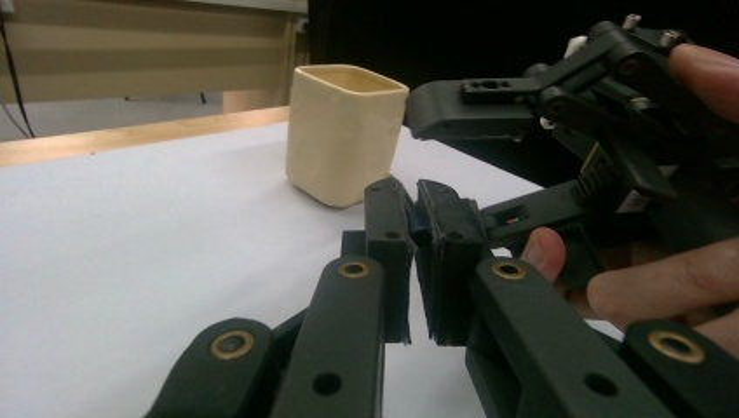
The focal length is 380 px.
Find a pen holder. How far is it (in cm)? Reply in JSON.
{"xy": [347, 101], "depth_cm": 29.6}
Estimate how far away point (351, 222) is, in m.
0.342
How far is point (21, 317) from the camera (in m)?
0.203
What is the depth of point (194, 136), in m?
0.470
